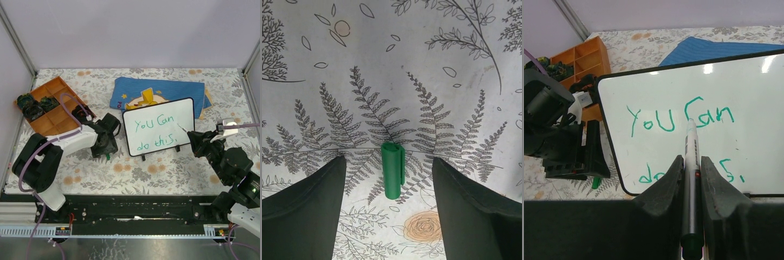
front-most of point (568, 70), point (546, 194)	point (546, 194)
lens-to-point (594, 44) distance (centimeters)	81
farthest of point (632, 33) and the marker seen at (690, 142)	point (632, 33)
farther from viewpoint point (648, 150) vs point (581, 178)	point (581, 178)
